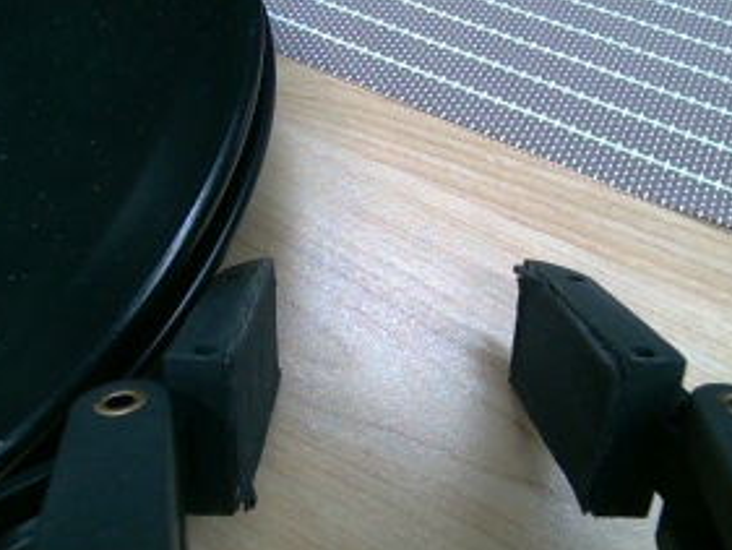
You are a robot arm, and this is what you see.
**Question:** When you look at this photo, can you tell me which of the two, the point at [459, 295] or the point at [574, 152], is positioned farther away from the camera that took it?
(a) the point at [459, 295] (b) the point at [574, 152]
**Answer:** b

**Question:** The point at [595, 199] and the point at [243, 155]: which one is nearer to the camera?
(a) the point at [595, 199] (b) the point at [243, 155]
**Answer:** b

**Question:** What distance separates the point at [220, 40] from the camera?
(a) 0.070m (b) 0.161m (c) 0.107m
**Answer:** c

